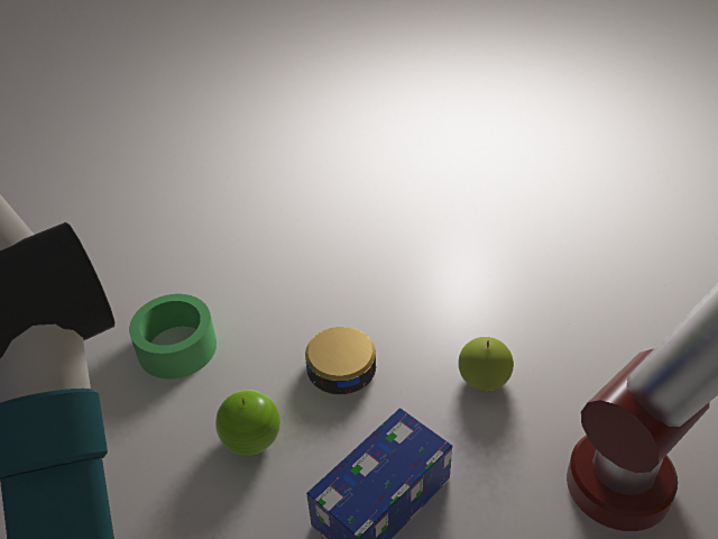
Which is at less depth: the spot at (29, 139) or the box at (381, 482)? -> It's the box at (381, 482).
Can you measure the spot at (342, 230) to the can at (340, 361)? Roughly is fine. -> I'd say 283mm.
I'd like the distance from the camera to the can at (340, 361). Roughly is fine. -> It's roughly 923mm from the lens.
